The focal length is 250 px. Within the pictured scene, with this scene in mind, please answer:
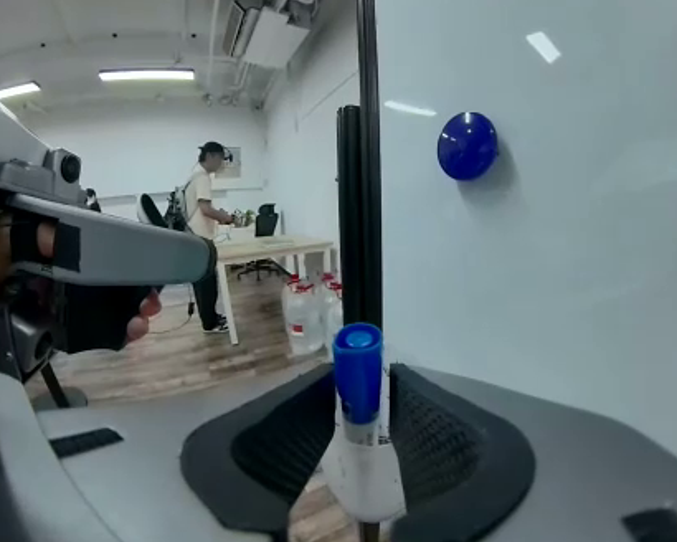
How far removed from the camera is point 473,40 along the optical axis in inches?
2.88

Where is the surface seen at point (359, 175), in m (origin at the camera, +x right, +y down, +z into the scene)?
(0.014, -0.067, 0.168)

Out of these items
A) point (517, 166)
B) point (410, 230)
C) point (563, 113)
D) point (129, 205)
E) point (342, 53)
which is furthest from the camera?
point (129, 205)

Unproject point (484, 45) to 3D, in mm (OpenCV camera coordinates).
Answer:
(61, -94, 70)

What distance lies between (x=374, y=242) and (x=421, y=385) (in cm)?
10.6

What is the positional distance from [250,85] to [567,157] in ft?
14.770

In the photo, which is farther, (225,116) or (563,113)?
(225,116)

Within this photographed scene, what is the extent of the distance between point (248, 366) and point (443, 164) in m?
2.010

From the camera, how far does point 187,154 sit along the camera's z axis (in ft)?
11.544

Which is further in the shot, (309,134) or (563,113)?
(309,134)

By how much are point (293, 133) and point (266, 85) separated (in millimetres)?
1359

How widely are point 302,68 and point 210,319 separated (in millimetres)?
2976

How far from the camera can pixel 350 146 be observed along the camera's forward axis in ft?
0.538

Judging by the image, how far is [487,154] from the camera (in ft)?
0.257

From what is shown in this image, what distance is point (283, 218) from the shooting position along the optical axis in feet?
12.361

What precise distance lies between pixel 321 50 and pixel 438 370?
9.705ft

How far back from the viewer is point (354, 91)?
167.2 centimetres

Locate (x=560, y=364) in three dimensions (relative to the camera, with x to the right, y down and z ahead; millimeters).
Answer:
(82, 38, 72)

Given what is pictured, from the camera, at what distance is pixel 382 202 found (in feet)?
0.511

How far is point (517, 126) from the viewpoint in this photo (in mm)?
71

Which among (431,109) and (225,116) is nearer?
(431,109)

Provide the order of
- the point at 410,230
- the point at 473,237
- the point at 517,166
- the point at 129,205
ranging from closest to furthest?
the point at 517,166
the point at 473,237
the point at 410,230
the point at 129,205

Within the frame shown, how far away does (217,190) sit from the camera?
384.8 centimetres
